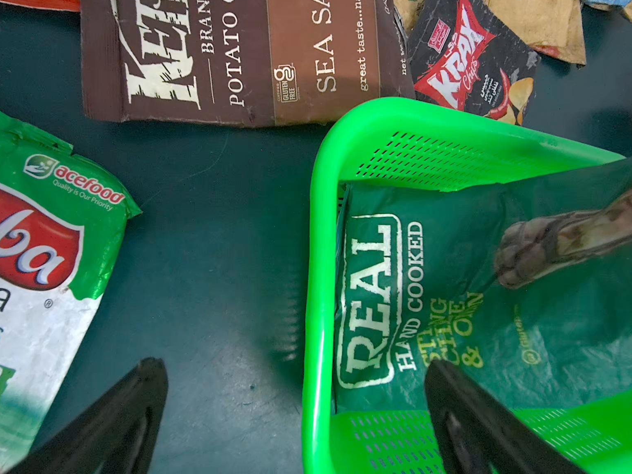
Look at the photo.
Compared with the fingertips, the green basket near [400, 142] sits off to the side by three inches to the right.
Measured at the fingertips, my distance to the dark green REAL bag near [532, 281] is eight inches.
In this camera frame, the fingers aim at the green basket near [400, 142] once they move up.
